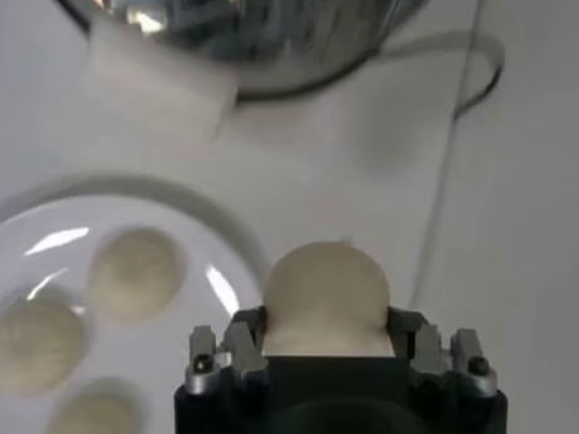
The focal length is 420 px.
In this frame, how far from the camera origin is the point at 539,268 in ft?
1.900

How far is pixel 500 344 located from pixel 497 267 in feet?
0.357

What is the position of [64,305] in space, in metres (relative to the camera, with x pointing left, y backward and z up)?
(0.232, -0.436, -0.091)

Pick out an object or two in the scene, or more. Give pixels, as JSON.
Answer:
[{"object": "baozi", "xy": [325, 297]}]

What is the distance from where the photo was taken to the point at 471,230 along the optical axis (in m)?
0.544

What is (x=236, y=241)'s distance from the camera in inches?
19.33

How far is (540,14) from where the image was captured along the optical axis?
22.03 inches

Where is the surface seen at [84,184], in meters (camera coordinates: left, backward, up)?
(0.215, -0.445, 0.034)

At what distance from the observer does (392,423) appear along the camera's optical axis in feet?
0.409

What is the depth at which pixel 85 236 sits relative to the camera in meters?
0.439

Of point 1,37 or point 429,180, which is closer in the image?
point 1,37

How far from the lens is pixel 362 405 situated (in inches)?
5.23

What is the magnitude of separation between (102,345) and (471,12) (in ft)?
2.147

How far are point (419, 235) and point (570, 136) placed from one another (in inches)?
11.26

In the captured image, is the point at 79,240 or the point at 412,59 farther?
the point at 412,59

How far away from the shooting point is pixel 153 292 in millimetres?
458

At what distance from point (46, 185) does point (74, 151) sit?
0.045m

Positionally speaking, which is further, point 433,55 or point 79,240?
point 433,55
